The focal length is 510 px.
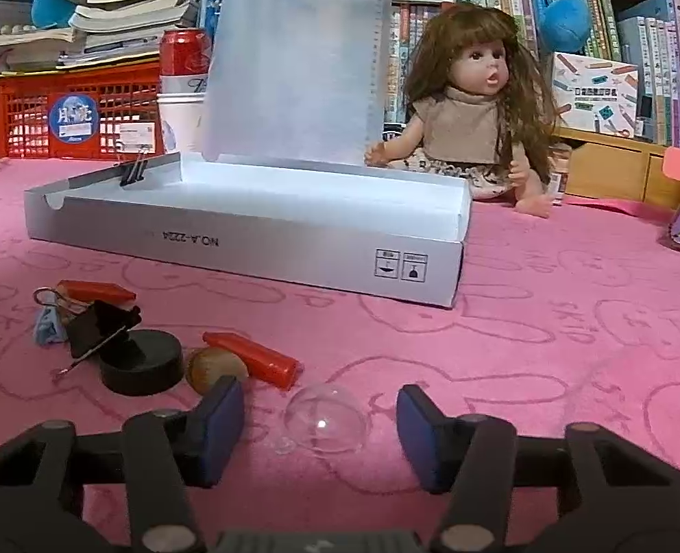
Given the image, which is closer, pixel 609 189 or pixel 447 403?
pixel 447 403

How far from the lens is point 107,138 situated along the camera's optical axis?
0.690m

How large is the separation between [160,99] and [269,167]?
210 mm

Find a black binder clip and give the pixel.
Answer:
(100,323)

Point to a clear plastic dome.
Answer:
(326,429)

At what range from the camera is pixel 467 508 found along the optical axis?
65mm

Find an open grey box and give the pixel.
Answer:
[258, 251]

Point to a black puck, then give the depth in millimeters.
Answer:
(141, 361), 179 millimeters

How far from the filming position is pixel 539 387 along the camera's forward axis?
0.200 meters

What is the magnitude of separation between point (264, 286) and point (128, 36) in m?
0.550

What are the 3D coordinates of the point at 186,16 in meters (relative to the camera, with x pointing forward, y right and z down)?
(0.613, -0.207, -0.356)

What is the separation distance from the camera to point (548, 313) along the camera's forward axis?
0.896 feet

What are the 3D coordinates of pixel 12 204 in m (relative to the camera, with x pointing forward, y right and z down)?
(0.425, -0.321, -0.070)

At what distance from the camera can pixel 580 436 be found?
8.3 centimetres

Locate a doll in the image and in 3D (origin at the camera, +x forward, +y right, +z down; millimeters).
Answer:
[470,121], at (537, 146, -172)

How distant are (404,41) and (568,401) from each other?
21.50 inches

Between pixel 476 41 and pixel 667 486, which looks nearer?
pixel 667 486

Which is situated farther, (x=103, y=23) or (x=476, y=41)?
(x=103, y=23)

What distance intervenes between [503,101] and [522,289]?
30.6cm

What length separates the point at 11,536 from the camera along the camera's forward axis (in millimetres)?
49

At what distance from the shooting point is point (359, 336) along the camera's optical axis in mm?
235

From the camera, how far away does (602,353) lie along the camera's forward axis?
23.0 centimetres
